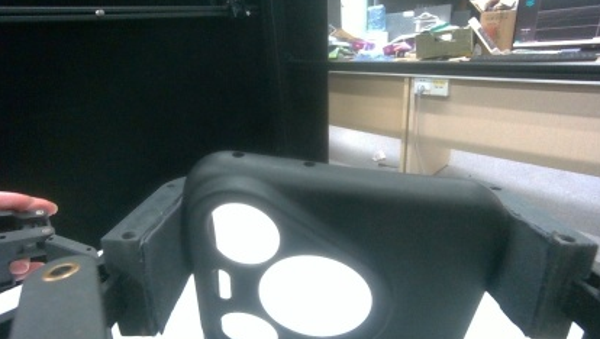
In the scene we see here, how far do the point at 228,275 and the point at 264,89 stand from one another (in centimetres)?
155.1

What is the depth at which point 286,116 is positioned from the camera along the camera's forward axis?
1566mm

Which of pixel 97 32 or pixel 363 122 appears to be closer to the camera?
pixel 97 32

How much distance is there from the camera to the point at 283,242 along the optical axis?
79 millimetres

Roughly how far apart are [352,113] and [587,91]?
1050 millimetres

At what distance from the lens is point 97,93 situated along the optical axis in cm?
106.0

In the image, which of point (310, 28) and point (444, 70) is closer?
point (444, 70)

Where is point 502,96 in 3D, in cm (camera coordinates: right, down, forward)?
(87.1, -31.6, 135.5)

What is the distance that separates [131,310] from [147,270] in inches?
0.47

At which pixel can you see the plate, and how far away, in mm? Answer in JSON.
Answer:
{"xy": [339, 235], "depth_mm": 78}

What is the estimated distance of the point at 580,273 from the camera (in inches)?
2.70

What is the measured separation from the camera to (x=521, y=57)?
4.587 ft

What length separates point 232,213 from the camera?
0.259 feet

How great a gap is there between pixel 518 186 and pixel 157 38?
2.039m

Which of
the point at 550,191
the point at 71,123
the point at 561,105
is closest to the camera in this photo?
the point at 71,123

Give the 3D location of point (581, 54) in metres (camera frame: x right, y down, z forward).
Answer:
(1.196, -0.490, 1.341)

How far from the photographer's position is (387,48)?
6.126 feet

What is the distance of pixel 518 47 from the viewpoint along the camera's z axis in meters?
1.544
